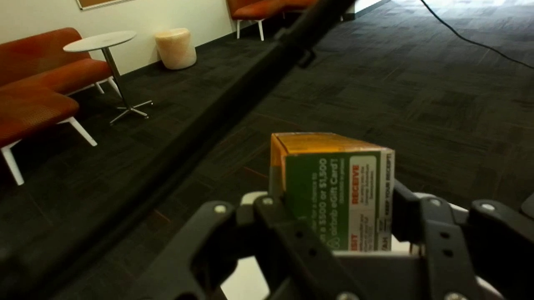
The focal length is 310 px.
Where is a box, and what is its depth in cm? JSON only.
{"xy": [316, 188], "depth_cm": 13.6}
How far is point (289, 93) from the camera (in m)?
3.02
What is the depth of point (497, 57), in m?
2.97
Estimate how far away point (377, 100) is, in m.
2.61
